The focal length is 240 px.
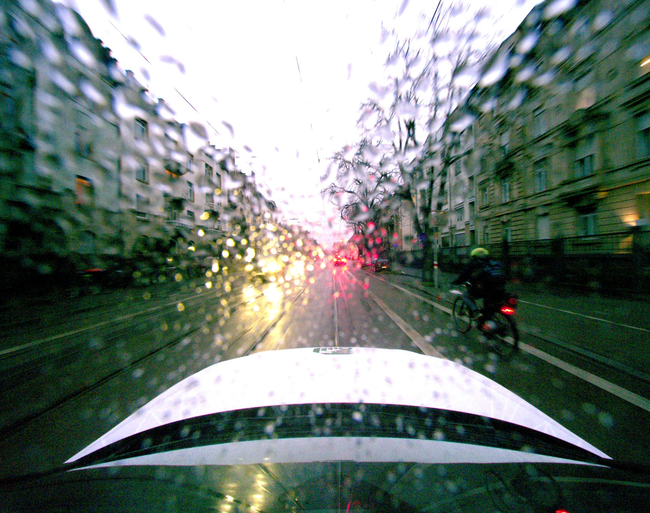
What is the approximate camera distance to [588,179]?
544 inches

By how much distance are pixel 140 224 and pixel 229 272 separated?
28.5ft

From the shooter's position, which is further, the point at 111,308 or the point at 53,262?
the point at 53,262

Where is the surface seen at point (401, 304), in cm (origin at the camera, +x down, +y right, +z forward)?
(157, 233, 787)

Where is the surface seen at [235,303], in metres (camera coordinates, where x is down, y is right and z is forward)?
(1.65, -3.29, 8.46)

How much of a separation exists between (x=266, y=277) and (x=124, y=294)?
7.77 metres

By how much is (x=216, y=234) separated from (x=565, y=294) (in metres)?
36.2

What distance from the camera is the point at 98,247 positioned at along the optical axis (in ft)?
58.1

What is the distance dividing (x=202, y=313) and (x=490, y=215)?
24.7 metres

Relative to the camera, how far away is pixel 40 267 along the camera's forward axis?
9376 mm

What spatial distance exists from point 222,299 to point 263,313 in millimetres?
3426

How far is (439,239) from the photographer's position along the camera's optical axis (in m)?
33.8

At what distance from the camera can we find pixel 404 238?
176ft

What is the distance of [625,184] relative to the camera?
12.3 m

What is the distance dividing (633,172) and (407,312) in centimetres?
1504

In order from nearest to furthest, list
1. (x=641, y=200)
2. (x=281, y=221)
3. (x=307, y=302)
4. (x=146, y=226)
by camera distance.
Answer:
(x=307, y=302), (x=641, y=200), (x=146, y=226), (x=281, y=221)

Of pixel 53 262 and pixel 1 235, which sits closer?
pixel 53 262

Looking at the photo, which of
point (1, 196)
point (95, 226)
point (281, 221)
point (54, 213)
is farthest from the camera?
point (281, 221)

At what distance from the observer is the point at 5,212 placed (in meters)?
11.2

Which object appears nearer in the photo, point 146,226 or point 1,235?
point 1,235

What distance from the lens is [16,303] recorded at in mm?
8346

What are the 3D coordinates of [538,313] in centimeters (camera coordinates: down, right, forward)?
(146, 529, 617)

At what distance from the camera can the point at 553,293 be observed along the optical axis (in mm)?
8398
